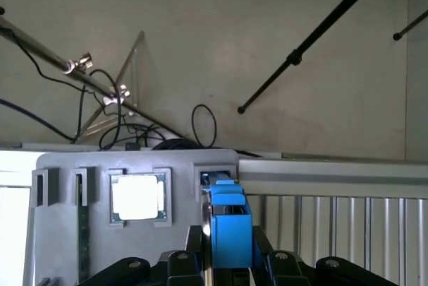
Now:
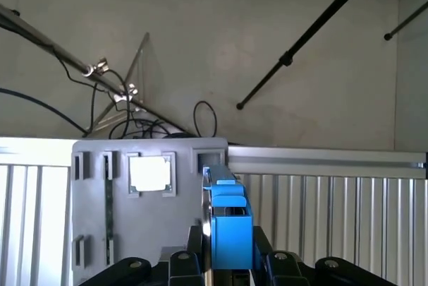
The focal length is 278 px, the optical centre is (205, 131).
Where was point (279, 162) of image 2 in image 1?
[304, 180]
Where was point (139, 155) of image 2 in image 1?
[124, 173]
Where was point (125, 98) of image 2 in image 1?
[115, 101]
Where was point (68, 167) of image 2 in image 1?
[30, 189]
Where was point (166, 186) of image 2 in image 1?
[159, 212]
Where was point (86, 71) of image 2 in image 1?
[66, 68]
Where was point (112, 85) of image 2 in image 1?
[101, 86]
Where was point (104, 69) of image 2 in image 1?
[87, 66]
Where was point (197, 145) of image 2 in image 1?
[200, 159]
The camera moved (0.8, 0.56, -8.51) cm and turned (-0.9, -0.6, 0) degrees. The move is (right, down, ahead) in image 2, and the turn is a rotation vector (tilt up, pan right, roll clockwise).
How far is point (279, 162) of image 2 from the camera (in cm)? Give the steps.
Match in image 1: (304, 180)
Lens distortion: small
Corrected for the turn = (304, 180) rotated by (0.9, 0.6, 0) degrees = (307, 176)
Parallax in x = 307 - 279 = 28 px
Pixels from centre = 307 - 205 = 102 px
Depth = (focal length * move right - pixels from centre * move ahead) / parallax = (278 * 0.8 - 102 * (-8.51)) / 28 = (222.4 - (-868.02)) / 28 = 1090.42 / 28 = 38.9 cm
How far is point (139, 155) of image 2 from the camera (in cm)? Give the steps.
Match in image 1: (124, 173)
Lens distortion: small
Corrected for the turn = (124, 173) rotated by (0.9, 0.6, 0) degrees = (127, 168)
Parallax in y = 168 - 155 = 13 px
Pixels from centre = 168 - 131 = 37 px
Depth = (focal length * move down - pixels from centre * move ahead) / parallax = (278 * 0.56 - 37 * (-8.51)) / 13 = (155.68 - (-314.87)) / 13 = 470.55 / 13 = 36.2 cm
